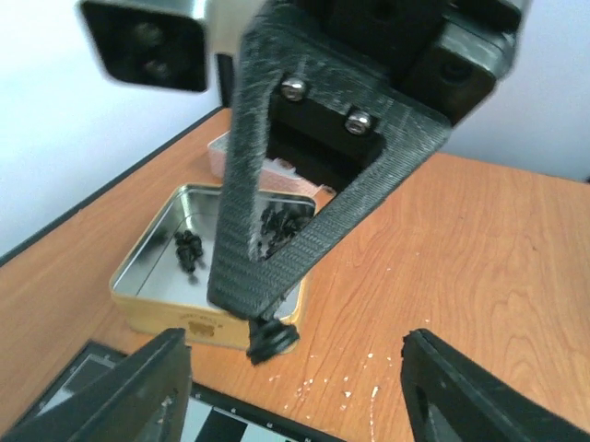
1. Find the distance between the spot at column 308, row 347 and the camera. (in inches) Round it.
14
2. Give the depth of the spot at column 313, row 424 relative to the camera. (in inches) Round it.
12
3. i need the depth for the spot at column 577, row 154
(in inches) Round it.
24
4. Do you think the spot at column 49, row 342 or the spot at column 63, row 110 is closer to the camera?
spot at column 49, row 342
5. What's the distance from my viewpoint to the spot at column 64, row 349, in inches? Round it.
14
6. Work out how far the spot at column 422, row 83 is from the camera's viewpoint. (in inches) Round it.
4
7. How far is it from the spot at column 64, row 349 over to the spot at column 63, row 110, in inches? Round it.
13
